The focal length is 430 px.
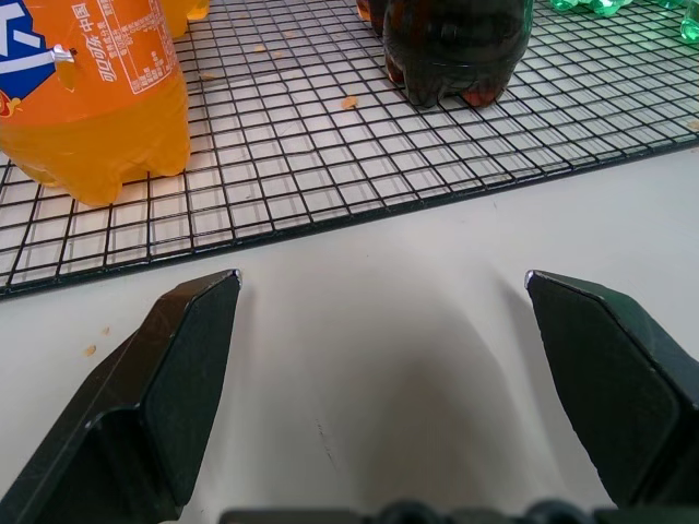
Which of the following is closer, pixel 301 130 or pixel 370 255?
pixel 370 255

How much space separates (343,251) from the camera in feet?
0.47

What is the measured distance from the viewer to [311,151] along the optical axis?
0.18 metres

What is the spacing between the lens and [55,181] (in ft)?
0.48

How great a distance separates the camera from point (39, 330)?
4.73 inches

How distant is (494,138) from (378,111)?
54 mm

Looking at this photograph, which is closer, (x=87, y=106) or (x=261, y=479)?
(x=261, y=479)

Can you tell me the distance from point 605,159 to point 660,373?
0.14 metres

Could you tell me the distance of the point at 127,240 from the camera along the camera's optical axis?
14.2cm

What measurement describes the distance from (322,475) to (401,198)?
3.86 inches

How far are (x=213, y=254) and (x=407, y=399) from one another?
0.08 metres

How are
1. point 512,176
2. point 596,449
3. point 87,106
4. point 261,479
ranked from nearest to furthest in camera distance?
point 596,449 → point 261,479 → point 87,106 → point 512,176

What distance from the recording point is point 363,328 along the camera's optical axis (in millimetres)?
123

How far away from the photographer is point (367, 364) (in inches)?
4.57

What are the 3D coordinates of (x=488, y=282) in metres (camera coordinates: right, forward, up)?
(0.044, 0.134, -0.006)

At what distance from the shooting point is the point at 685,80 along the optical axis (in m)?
0.22

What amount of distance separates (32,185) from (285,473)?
14.5 centimetres

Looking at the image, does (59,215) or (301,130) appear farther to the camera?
(301,130)

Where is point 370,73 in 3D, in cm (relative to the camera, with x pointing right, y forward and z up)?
(1.2, 22.6, 10.0)

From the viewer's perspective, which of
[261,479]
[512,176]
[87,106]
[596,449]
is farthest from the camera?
[512,176]

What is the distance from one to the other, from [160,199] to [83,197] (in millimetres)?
24

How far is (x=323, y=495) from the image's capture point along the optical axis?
9.3 cm

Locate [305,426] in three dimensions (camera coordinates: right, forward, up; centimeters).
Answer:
(-1.1, 10.5, -4.0)
